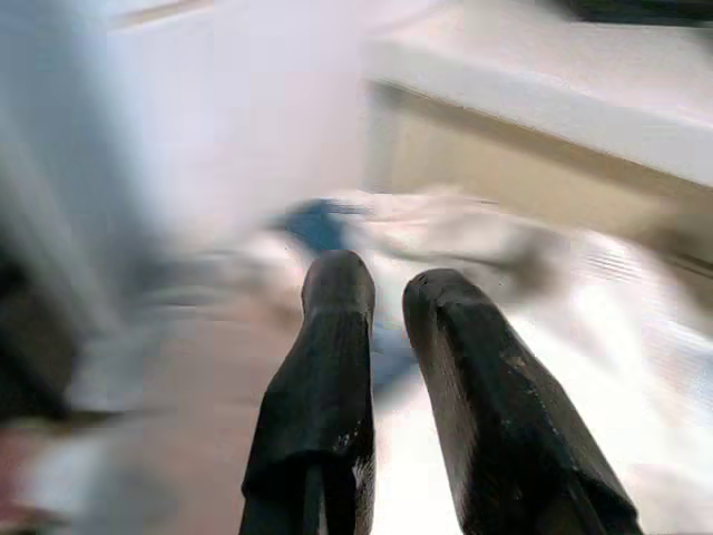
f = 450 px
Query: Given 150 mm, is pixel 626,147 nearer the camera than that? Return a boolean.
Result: false
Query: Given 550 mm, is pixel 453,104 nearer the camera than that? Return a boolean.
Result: true
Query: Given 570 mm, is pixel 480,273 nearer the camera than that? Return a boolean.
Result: true
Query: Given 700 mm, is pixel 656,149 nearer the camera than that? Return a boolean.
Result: true
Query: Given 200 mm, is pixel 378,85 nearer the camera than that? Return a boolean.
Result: false
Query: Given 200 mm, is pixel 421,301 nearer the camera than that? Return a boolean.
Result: true
